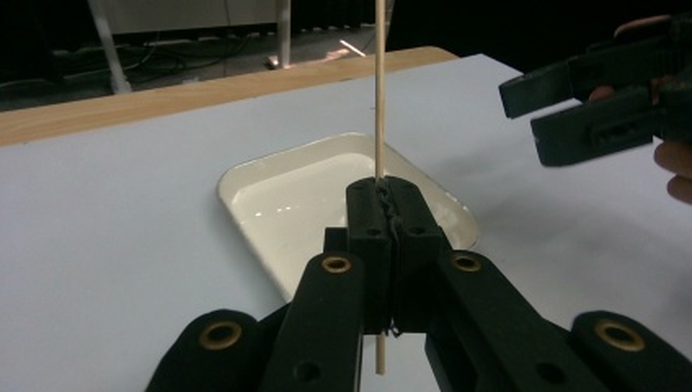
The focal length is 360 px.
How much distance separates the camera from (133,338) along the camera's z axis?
0.186 meters

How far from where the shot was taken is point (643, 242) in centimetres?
29.0

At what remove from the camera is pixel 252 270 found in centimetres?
22.6

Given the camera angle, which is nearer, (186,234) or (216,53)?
(186,234)

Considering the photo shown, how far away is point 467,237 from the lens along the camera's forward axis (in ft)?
0.839

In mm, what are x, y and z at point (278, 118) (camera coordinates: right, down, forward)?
(-69, -79, 360)

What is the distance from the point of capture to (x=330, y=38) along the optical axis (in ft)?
7.474

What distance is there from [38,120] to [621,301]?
52.1 cm

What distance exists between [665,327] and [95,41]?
1965mm

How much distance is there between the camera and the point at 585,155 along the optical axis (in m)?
0.147

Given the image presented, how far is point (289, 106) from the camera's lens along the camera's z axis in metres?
0.381

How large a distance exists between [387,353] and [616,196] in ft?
0.928

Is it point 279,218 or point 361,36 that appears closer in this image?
point 279,218

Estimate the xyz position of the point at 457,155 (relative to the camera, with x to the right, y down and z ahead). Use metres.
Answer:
(0.110, -0.040, 0.350)

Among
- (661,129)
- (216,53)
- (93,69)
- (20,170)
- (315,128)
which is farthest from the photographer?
(216,53)

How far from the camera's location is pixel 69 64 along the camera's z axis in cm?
154.6

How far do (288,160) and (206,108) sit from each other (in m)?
0.128
